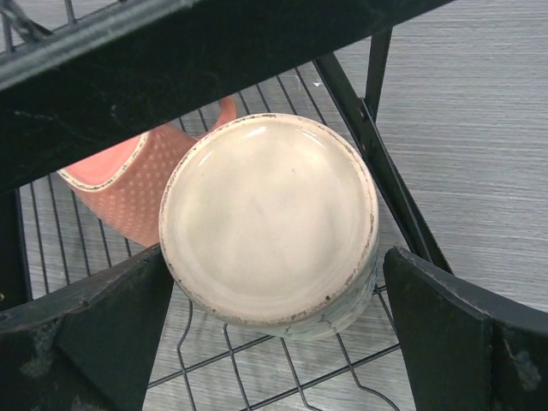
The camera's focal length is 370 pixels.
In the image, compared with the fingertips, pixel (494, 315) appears lower.
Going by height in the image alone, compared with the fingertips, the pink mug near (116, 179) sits higher.
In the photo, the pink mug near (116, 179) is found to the left of the gripper.
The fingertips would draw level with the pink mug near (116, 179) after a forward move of 4.3 cm.
